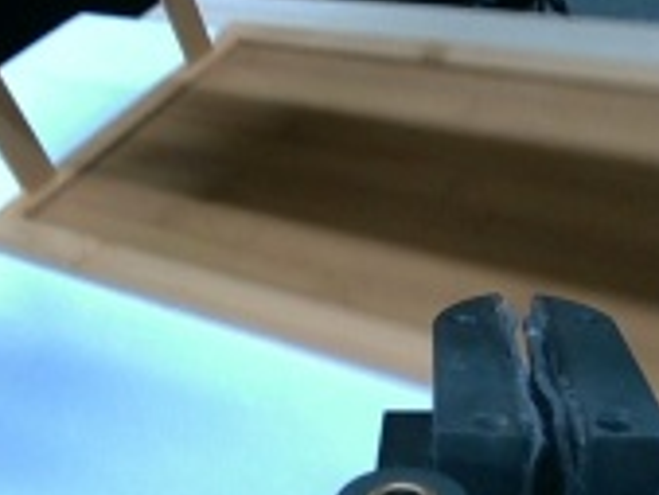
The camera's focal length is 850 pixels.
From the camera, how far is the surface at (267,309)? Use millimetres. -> Approximately 360 mm
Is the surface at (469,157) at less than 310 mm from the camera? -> No
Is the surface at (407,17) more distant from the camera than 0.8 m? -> No
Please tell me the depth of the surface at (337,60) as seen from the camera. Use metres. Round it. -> Approximately 0.51 m
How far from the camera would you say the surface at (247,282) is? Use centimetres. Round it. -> Approximately 38 cm
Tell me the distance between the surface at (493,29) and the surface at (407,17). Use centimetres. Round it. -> Approximately 6 cm
